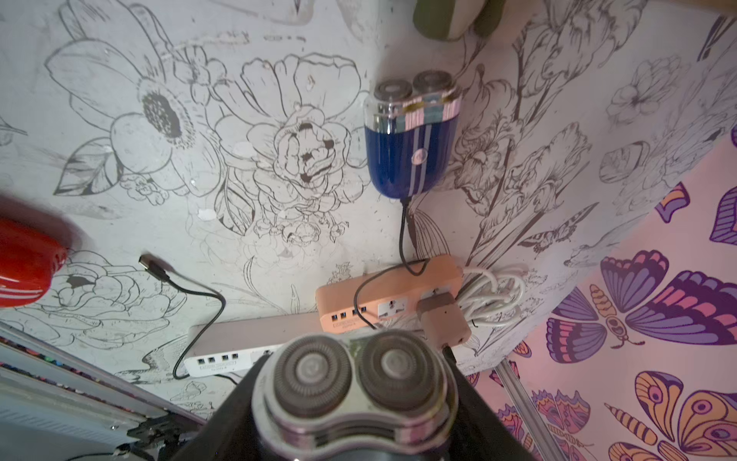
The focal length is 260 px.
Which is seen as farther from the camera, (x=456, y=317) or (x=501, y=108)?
(x=456, y=317)

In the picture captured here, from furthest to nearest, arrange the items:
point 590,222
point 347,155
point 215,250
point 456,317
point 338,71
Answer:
point 590,222
point 456,317
point 215,250
point 347,155
point 338,71

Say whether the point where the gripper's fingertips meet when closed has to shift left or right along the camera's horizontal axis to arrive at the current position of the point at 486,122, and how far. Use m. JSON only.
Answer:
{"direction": "right", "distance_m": 0.097}

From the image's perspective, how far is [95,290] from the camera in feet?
0.678

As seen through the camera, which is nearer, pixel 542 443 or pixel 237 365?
pixel 237 365

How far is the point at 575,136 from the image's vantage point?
0.225m

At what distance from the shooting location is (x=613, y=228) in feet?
1.192

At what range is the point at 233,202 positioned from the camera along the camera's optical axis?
0.605ft

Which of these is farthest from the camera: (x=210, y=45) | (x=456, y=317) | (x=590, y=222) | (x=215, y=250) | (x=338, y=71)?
(x=590, y=222)

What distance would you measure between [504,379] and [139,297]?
2.977 ft

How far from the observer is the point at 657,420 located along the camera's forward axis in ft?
1.399

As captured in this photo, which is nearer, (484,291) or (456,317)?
(456,317)

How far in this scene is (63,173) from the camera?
0.145m

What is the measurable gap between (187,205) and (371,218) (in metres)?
0.139

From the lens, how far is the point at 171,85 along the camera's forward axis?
0.131 m

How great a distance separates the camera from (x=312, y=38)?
13.2cm

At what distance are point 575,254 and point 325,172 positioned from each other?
414 millimetres

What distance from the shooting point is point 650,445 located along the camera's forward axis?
0.444m

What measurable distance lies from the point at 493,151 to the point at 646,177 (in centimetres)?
23.7

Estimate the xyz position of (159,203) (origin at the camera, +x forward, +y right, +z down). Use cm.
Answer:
(17.1, -13.0, -1.4)

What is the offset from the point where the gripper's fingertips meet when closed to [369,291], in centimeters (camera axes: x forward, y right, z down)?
(17.5, 1.3, 1.4)

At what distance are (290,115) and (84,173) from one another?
12.1 centimetres

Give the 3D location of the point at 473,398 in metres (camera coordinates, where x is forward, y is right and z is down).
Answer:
(0.064, 0.029, 0.040)

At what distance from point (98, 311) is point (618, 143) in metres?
0.494

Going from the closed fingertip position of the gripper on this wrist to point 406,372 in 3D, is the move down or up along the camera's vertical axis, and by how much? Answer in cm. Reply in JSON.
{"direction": "up", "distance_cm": 1.7}

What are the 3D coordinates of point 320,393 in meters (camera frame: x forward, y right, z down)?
(0.061, -0.009, 0.037)

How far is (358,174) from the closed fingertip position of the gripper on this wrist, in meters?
0.132
